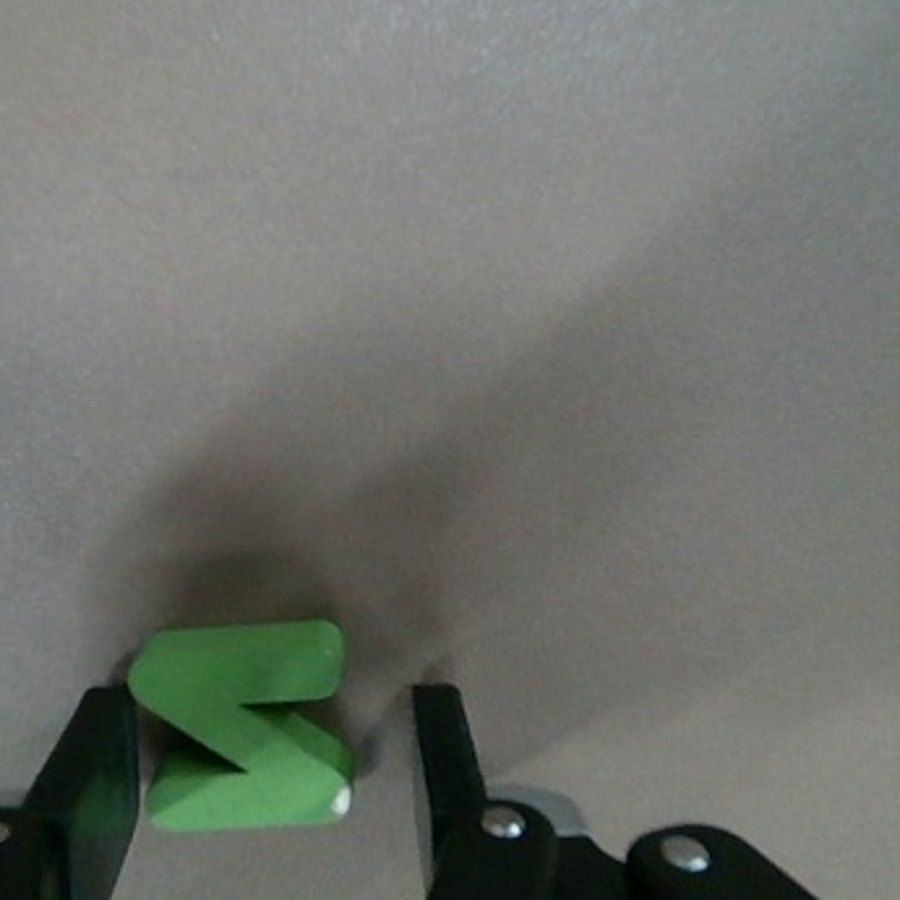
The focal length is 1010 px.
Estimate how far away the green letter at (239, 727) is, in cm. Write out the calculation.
True span ≈ 3.1 cm
Opposite edges: (233, 628), (247, 828)
Span in pixels = √((247 − 233)² + (828 − 628)²) = 200 px
Depth = focal length × true span ÷ span in pixels = 1010 × 3.1 ÷ 200 = 15.7 cm
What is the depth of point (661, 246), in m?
0.145
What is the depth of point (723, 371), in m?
0.147
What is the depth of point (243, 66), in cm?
14.3
